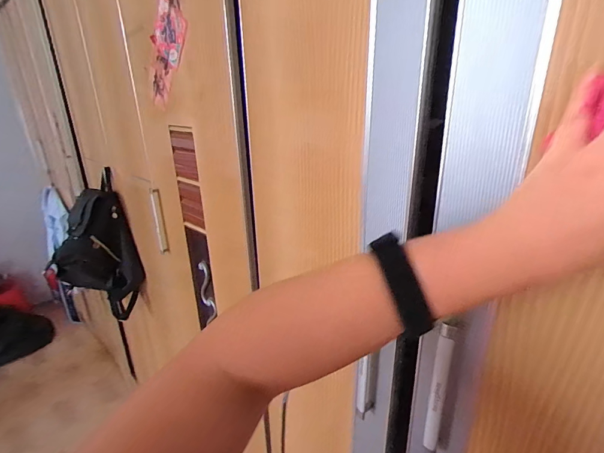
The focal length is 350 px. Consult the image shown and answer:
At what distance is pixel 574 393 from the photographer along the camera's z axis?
0.998 ft

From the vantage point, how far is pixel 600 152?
21.0 centimetres

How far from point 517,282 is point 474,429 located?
249 millimetres

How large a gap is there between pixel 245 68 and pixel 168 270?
1020 mm

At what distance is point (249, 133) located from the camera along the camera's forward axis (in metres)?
0.589

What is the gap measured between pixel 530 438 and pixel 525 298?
155mm

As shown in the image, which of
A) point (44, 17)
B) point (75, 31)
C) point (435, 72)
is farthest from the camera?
point (44, 17)

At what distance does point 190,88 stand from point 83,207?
80.9 centimetres

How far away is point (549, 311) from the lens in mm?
294

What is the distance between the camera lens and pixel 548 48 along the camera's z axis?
245 mm

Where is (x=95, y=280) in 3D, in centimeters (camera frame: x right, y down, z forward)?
(-78.9, 20.7, 133.0)

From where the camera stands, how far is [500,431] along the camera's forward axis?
1.178 ft

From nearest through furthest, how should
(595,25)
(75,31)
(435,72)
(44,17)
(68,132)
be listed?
1. (595,25)
2. (435,72)
3. (75,31)
4. (44,17)
5. (68,132)

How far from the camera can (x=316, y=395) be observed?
740 millimetres

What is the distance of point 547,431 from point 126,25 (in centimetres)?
100.6

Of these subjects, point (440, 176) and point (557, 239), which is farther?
point (440, 176)

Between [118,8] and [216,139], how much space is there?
0.380m

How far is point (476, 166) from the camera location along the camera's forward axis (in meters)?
0.302

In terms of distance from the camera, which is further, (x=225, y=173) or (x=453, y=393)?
(x=225, y=173)

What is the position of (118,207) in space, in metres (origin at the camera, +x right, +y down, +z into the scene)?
(-0.681, -0.070, 1.296)

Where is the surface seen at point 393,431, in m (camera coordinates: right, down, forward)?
(0.115, 0.257, 0.436)

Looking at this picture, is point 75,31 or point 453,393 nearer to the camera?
point 453,393

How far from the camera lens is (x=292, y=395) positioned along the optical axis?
73.8cm
